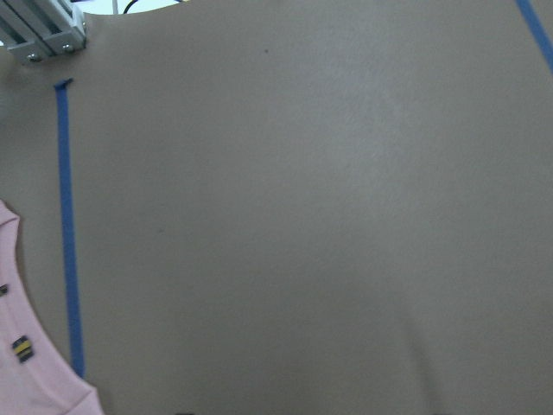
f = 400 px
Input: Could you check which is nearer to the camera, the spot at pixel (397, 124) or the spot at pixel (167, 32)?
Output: spot at pixel (397, 124)
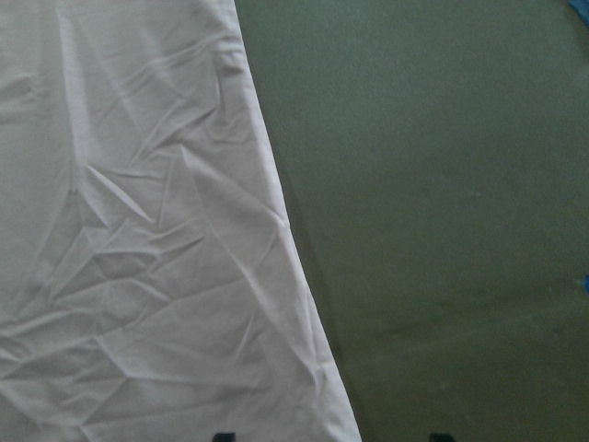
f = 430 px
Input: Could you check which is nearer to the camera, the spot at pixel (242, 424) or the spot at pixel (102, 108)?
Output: spot at pixel (242, 424)
